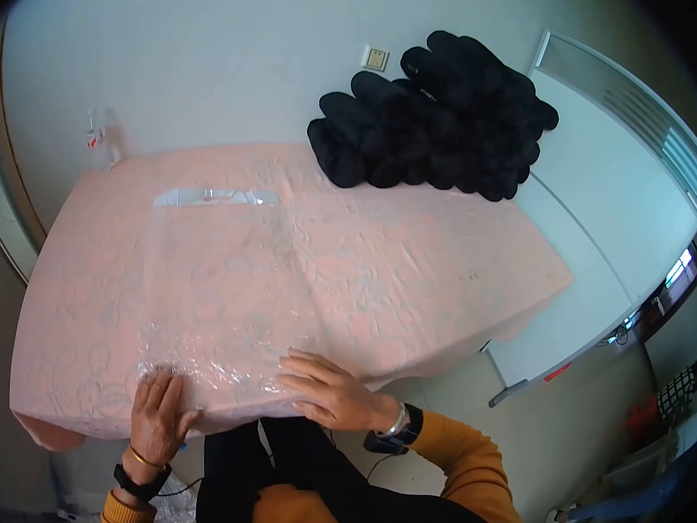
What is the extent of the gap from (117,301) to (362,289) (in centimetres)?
45.9

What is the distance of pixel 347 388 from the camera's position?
1.010ft

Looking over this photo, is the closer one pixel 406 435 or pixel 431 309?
pixel 406 435

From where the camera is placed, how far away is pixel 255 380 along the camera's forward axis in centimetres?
33.5

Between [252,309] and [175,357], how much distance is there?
5.91 inches

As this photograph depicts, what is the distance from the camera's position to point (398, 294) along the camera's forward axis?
523 mm

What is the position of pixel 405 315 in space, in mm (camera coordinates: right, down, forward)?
(108, 101, 490)

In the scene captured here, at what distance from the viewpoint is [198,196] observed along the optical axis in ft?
1.72

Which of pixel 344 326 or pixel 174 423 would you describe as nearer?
pixel 174 423

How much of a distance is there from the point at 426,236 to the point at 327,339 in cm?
39.2

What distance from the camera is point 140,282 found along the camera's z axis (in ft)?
1.20

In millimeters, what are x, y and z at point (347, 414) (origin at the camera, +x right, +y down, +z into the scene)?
(2, 187, 291)

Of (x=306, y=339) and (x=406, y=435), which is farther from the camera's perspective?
(x=306, y=339)

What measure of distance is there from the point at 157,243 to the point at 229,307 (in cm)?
21.5

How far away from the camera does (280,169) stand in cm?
70.7

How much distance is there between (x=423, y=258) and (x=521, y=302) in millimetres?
358

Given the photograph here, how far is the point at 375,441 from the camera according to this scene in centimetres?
31.9

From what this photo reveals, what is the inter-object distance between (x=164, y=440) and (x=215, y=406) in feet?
0.30

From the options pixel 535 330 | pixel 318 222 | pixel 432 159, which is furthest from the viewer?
pixel 535 330

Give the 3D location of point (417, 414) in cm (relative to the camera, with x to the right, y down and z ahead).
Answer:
(10.2, 21.4, 32.6)

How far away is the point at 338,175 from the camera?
68.7 centimetres

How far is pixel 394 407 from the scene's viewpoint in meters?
0.33

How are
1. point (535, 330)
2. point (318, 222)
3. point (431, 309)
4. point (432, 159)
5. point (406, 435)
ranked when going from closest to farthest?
point (406, 435) < point (431, 309) < point (318, 222) < point (432, 159) < point (535, 330)
